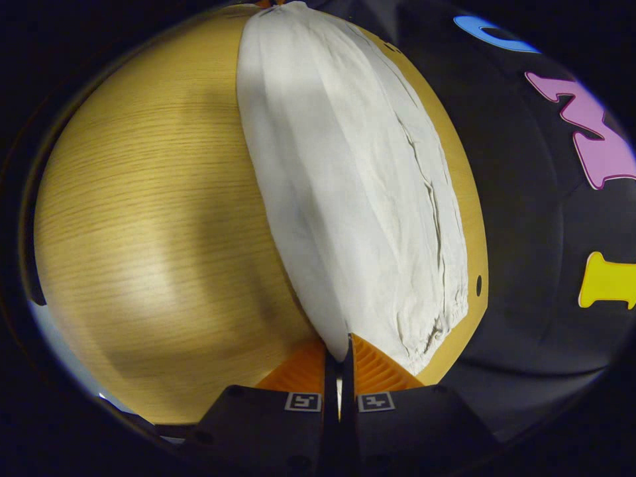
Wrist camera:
depth from camera for pixel (344, 257)
[A] 583 millimetres
[B] 134 millimetres
[C] 1215 millimetres
[D] 280 millimetres
B
What's the depth to pixel (460, 265)?
[A] 611 millimetres
[B] 127 millimetres
[C] 58 millimetres
[D] 278 millimetres
D
Order pixel (222, 203) and pixel (324, 167) by distance to the camera: which is closest?
[A] pixel (324, 167)
[B] pixel (222, 203)
B
Give me the depth of pixel (474, 352).
[A] 501 millimetres
[B] 1076 millimetres
A
From the camera, how far is pixel (337, 321)?
[A] 80 millimetres
[B] 293 millimetres
[C] 123 millimetres
[D] 190 millimetres
C
